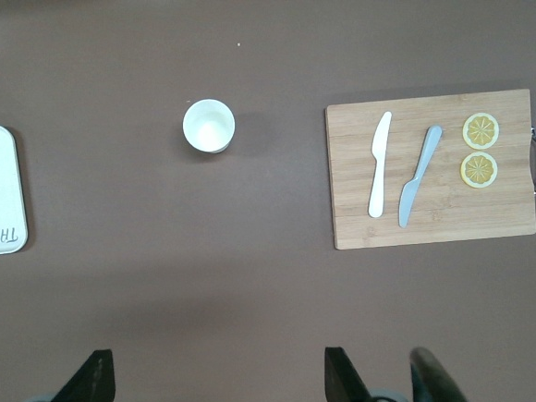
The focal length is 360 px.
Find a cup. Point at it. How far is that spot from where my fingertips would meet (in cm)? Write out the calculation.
Where the fingertips would meet: at (218, 353), depth ≈ 16.4 cm
Cup: at (208, 122), depth ≈ 55.0 cm
Forward = object depth - fingertip depth = 55.0 - 16.4 = 38.6 cm
Right of the fingertips ≈ -4.2 cm
Down from the fingertips ≈ -21.5 cm
Distance = √(forward² + right² + down²) = √(38.6² + (-4.2)² + (-21.5)²) = 44.4 cm
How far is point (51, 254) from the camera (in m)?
0.618
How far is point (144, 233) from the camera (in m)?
0.613
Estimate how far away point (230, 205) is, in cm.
60.8
